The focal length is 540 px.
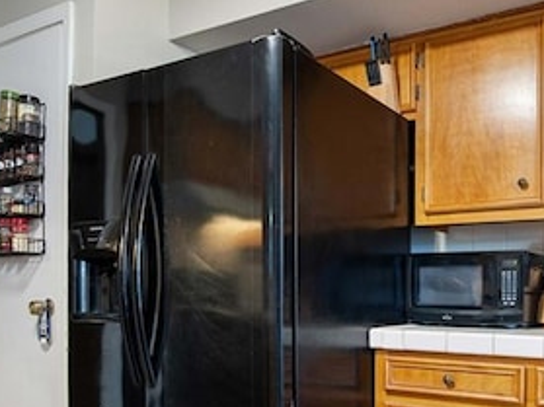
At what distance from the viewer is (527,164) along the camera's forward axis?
1.96m

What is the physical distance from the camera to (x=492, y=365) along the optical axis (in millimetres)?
1633

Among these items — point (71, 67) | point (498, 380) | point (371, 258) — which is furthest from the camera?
point (71, 67)

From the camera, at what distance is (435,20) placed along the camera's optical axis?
2.25 metres

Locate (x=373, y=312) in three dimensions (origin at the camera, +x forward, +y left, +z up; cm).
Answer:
(199, -38, -41)

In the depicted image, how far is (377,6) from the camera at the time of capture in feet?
7.26

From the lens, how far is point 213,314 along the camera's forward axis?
68.0 inches

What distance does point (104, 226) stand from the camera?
2.08 metres

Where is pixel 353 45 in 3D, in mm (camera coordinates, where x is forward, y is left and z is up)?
(2567, -392, 707)

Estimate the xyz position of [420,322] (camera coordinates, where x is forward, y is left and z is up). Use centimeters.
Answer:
(205, -59, -47)

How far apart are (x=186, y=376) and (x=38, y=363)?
957 mm

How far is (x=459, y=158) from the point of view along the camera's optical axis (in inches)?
84.8

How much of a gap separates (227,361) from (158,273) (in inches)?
14.9

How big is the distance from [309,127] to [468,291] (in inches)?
33.8

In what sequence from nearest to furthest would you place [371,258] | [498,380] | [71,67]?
[498,380] < [371,258] < [71,67]

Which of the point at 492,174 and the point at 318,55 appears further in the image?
the point at 318,55

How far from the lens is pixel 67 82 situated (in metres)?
2.51

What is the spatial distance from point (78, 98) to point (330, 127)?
37.6 inches

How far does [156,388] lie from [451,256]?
114 cm

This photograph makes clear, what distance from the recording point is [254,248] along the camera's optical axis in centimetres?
164

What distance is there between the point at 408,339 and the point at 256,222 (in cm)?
69

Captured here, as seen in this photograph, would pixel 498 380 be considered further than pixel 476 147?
No

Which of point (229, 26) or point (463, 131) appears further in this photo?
point (229, 26)
